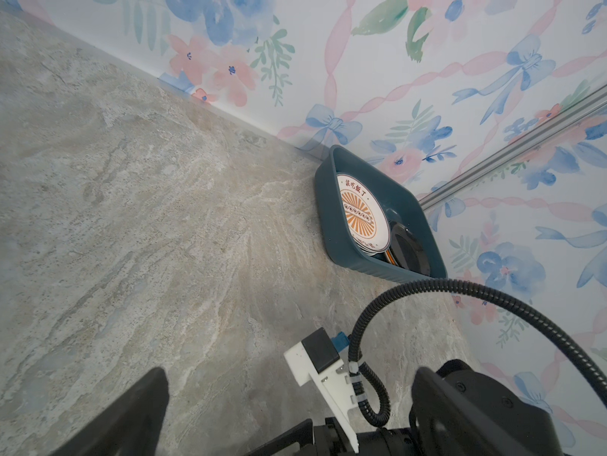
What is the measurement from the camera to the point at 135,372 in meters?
0.22

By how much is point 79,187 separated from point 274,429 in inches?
12.58

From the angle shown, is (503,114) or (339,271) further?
(503,114)

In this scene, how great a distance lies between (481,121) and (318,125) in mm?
424

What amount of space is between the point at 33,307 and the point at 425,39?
635mm

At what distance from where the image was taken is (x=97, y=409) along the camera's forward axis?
19.4cm

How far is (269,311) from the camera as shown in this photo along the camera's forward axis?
0.34 metres

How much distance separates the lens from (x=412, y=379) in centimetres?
46.7

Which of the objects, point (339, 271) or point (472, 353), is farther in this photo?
point (472, 353)

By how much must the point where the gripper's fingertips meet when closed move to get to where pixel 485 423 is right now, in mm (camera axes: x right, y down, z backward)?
(53, -5, 25)

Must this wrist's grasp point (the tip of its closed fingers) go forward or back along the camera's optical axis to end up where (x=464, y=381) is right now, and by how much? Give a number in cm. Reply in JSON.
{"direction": "forward", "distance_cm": 9.0}

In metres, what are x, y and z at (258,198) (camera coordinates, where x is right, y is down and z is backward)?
(-0.076, -0.045, -0.420)

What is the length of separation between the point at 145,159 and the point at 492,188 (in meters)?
0.90

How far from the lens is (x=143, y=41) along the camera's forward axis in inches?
14.71

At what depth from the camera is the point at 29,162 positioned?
237 mm

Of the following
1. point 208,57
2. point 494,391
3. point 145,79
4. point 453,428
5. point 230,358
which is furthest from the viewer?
point 208,57

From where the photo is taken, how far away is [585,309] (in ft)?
1.99

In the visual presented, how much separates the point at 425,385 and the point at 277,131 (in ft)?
1.76

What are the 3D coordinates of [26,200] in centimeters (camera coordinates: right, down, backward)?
(-25.4, -2.3, -22.3)

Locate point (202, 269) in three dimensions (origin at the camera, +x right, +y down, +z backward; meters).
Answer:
(-0.124, 0.047, -0.303)

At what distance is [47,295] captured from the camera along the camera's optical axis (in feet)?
0.67

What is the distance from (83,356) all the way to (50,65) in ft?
1.04

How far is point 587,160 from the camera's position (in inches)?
25.77

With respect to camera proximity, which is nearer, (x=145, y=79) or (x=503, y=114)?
(x=145, y=79)

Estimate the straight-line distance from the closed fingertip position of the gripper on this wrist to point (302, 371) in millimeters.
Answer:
139

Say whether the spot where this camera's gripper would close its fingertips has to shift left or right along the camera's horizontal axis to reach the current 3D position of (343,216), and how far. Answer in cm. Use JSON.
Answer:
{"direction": "right", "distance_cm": 7.1}

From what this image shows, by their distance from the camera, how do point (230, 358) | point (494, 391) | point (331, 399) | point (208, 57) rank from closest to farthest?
point (494, 391)
point (331, 399)
point (230, 358)
point (208, 57)
